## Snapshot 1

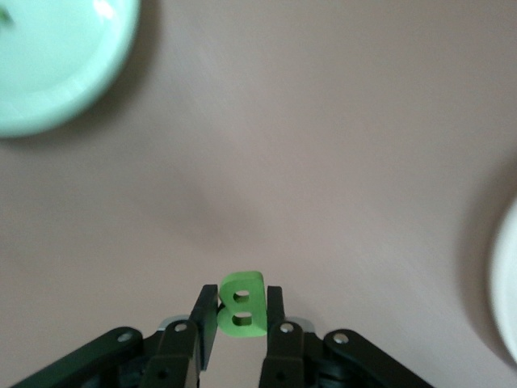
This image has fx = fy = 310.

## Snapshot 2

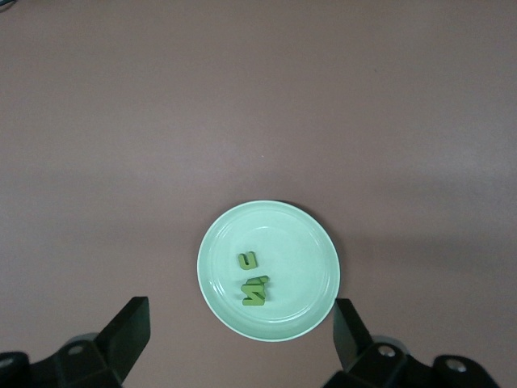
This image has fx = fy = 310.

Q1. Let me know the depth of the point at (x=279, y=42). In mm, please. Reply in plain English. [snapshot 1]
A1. 236 mm or so.

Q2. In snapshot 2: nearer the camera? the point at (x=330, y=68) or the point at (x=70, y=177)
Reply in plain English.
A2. The point at (x=330, y=68) is nearer.

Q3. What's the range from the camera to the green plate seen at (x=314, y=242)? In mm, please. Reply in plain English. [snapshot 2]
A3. I'd estimate 436 mm.

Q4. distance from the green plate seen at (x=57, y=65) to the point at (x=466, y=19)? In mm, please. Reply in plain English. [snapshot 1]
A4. The distance is about 310 mm.

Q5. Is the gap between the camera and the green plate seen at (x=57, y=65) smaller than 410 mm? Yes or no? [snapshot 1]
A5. Yes

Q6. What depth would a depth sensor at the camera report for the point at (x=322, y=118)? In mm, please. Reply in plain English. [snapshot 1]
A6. 237 mm.

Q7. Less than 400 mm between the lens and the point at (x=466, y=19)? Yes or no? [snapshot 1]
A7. Yes

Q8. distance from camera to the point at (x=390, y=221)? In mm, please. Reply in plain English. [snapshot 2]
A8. Maybe 426 mm.

